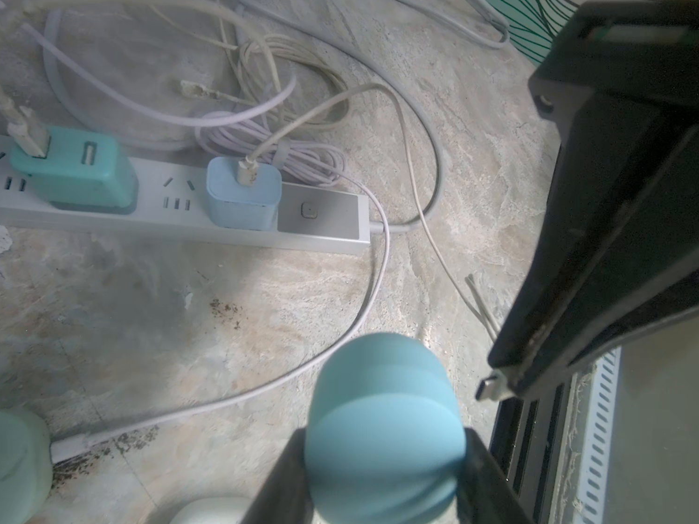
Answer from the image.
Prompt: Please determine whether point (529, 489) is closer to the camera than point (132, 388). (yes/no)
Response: No

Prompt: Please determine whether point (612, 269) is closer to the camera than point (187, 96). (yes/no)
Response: Yes

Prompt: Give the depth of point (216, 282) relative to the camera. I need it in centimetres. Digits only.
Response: 25.2

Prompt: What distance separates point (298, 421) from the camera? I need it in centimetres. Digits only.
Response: 24.4

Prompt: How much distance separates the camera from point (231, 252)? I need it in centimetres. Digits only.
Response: 26.1

